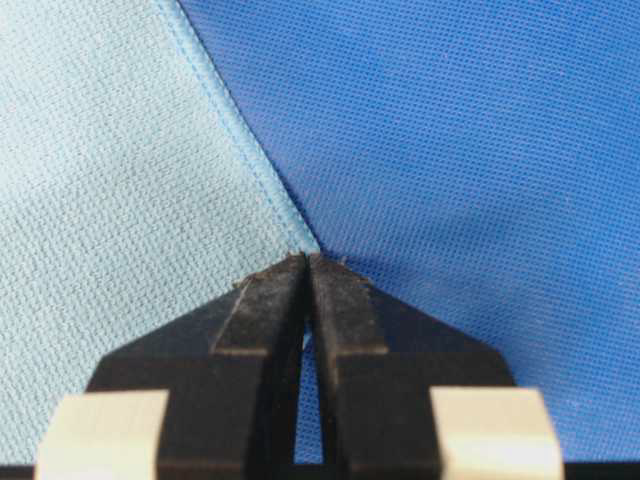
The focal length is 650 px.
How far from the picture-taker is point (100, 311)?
163 millimetres

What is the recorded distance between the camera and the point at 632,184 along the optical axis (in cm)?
15.6

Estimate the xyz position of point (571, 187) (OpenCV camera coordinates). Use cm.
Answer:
(6.1, -1.5, 15.5)

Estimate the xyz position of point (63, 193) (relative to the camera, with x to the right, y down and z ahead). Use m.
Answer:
(-0.057, -0.013, 0.147)

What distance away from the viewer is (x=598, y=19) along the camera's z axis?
15.8cm

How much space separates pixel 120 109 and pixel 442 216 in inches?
3.10

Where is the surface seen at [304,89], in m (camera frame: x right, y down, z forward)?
(-0.003, -0.038, 0.153)

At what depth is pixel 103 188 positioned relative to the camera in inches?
6.51

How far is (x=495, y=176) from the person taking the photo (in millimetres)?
154

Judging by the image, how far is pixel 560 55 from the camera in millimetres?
157

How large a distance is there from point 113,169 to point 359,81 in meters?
0.066

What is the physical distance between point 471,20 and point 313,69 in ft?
0.133

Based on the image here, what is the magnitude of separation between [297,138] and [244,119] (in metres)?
0.020

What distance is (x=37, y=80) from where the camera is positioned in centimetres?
15.0

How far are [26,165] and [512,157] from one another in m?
0.113

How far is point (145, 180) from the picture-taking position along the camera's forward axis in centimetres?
16.6

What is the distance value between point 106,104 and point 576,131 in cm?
11.1

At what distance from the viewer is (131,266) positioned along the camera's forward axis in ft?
0.539
